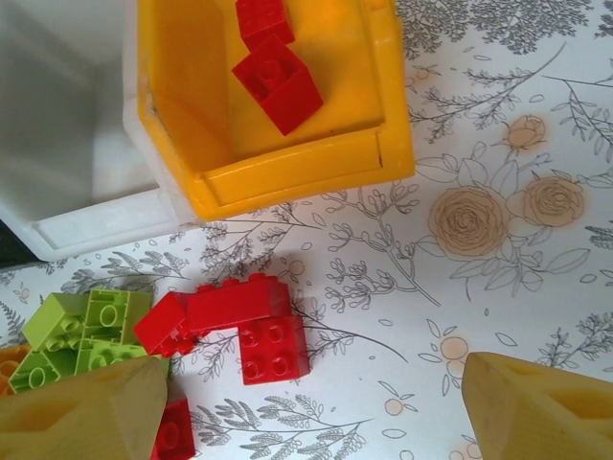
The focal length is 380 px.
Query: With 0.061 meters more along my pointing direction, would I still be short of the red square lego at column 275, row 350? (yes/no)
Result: yes
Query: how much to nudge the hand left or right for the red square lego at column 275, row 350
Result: 1.8 centimeters to the left, approximately.
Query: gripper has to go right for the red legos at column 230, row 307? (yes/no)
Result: no
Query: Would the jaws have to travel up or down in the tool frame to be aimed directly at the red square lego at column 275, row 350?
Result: You'd move down.
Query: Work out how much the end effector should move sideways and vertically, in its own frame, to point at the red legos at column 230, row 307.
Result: Go 4.1 centimeters to the left and 4.6 centimeters down.
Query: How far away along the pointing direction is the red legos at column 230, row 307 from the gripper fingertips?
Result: 8.9 centimeters more.
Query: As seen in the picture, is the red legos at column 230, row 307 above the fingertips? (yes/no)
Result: Yes.
